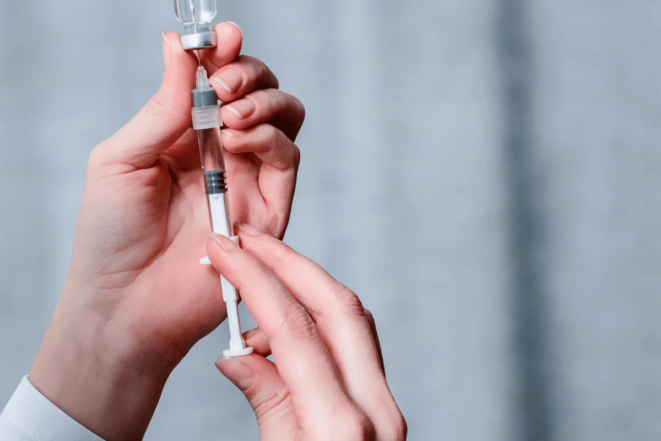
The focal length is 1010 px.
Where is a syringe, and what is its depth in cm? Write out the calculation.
Location: (216, 193)
Opposite edges: (200, 66), (238, 354)
Size in pixels = √((238 - 200)² + (354 - 66)²) = 290 px
Real size ≈ 11.5 cm
Depth = focal length × real size / size in pixels = 1010 × 11.5 / 290 = 40.1 cm
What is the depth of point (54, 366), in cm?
42.2
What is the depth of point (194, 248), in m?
0.43
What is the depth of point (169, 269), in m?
0.43
